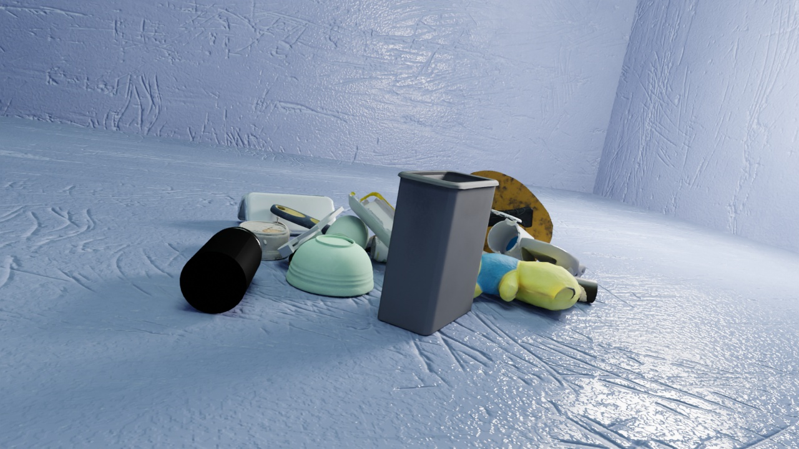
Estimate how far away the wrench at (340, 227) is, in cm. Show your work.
Edges: (272, 204), (368, 238)
Physical size across the view: about 21.5 cm
Size in the image = sqrt((368 - 272)^2 + (238 - 204)^2) = 102 px
Focal length: about 570 px
Distance = focal length * physical size / size in the image = 570 * 21.5 / 102 = 120.1 cm
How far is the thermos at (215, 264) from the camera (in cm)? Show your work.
Edges: (190, 305), (257, 238)
Physical size across the view: about 14.0 cm
Size in the image = sqrt((257 - 190)^2 + (305 - 238)^2) = 95 px
Distance = focal length * physical size / size in the image = 570 * 14.0 / 95 = 84.0 cm
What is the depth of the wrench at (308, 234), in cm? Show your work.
Edges: (280, 255), (343, 207)
Physical size across the view: about 15.5 cm
Size in the image = sqrt((343 - 280)^2 + (255 - 207)^2) = 79 px
Distance = focal length * physical size / size in the image = 570 * 15.5 / 79 = 111.8 cm
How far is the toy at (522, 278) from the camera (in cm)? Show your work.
Edges: (479, 272), (582, 293)
Physical size across the view: about 19.0 cm
Size in the image = sqrt((582 - 479)^2 + (293 - 272)^2) = 105 px
Distance = focal length * physical size / size in the image = 570 * 19.0 / 105 = 103.1 cm
